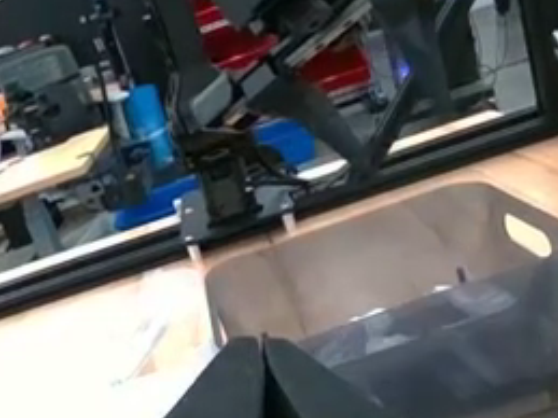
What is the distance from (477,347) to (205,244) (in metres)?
0.418

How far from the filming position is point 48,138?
272.5 cm

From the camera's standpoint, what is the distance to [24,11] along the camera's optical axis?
4.224 meters

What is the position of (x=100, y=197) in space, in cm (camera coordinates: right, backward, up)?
(-59.7, -227.1, 3.8)

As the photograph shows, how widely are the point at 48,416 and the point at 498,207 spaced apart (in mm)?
354

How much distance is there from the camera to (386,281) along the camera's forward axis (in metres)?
0.489

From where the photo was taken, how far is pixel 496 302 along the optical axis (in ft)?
1.158

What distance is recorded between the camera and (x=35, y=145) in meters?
2.711

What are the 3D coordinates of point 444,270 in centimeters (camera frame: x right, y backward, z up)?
(11.2, -49.4, -4.3)

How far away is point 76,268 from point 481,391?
0.552m

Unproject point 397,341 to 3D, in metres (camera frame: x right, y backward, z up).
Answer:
(0.057, -0.347, -0.066)

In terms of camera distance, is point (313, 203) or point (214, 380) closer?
point (214, 380)

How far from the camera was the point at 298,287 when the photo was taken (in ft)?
1.567

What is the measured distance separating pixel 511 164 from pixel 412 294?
0.294 metres

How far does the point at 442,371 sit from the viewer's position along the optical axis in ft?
1.169

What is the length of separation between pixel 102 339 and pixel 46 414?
11.1 centimetres

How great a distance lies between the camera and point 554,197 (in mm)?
625

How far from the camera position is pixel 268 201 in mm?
761

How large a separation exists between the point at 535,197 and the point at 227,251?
291mm
